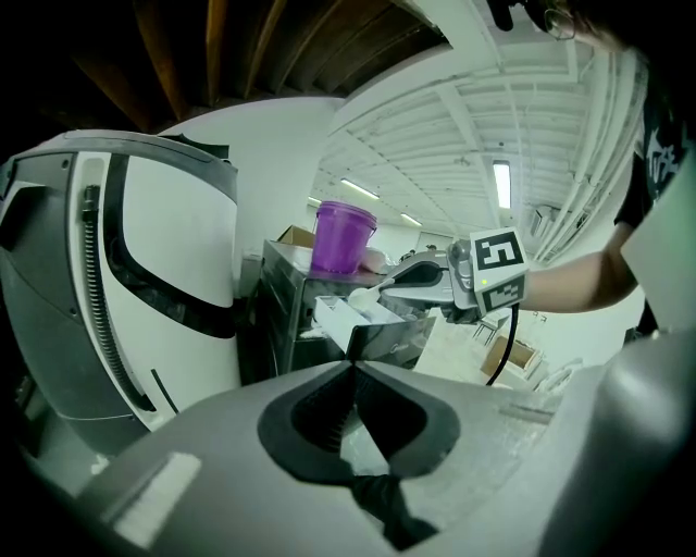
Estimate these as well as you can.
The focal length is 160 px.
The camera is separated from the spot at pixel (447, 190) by 2.89 m.
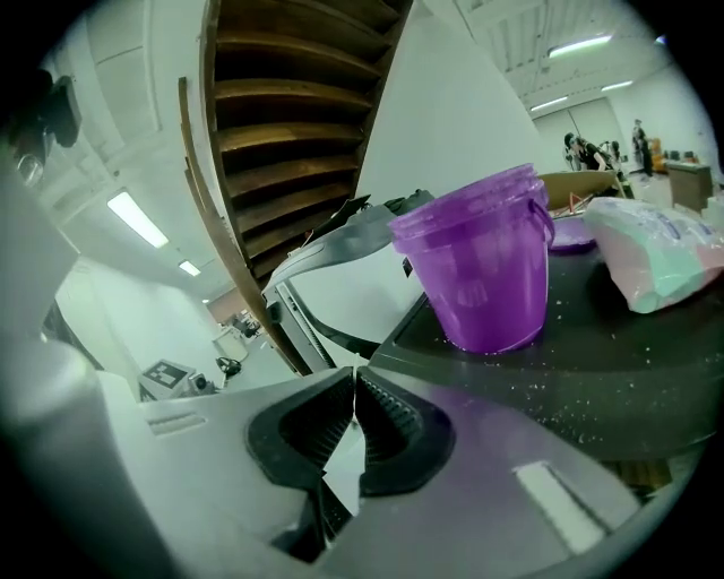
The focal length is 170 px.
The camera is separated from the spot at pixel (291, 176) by 1.06 m.
